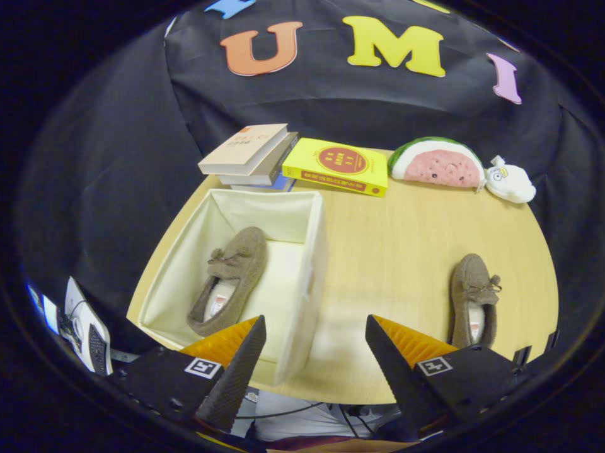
Question: The cream fabric storage box at column 303, row 217 or the watermelon-slice plush at column 438, row 163: which one is farther away from the camera?
A. the cream fabric storage box
B. the watermelon-slice plush
Answer: B

Question: Determine whether the wooden table at column 404, row 251 is positioned farther from the camera than the yellow book at column 338, row 167.
A. Yes
B. No
Answer: B

Question: Which of the point at column 309, row 266 and the point at column 295, row 325 is at the greater distance from the camera?
A. the point at column 309, row 266
B. the point at column 295, row 325
Answer: A

Question: Tell me how far it is between the yellow book at column 338, row 167 and the wooden table at column 404, row 251.
A. 194 millimeters
B. 604 millimeters
C. 414 millimeters
D. 283 millimeters
Answer: D

